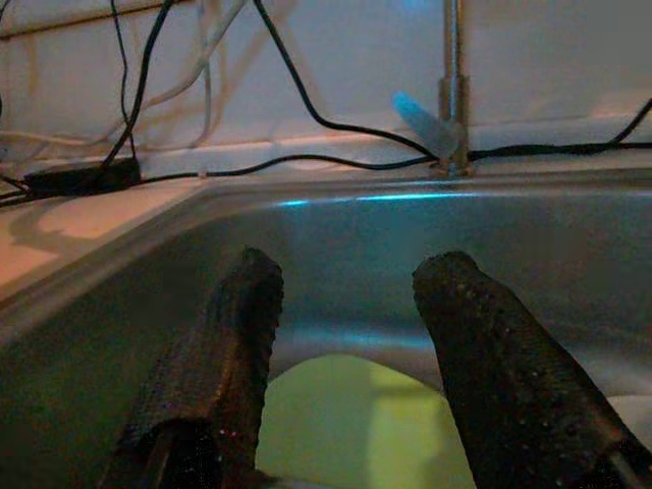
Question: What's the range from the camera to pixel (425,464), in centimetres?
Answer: 29.5 centimetres.

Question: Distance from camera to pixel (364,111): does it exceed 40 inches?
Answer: No.

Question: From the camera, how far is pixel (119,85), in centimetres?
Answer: 49.6 centimetres.

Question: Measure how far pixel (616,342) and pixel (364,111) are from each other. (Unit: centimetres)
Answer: 32.1 centimetres.

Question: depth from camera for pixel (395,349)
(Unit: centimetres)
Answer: 40.4 centimetres.

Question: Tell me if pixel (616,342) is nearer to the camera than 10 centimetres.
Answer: No.

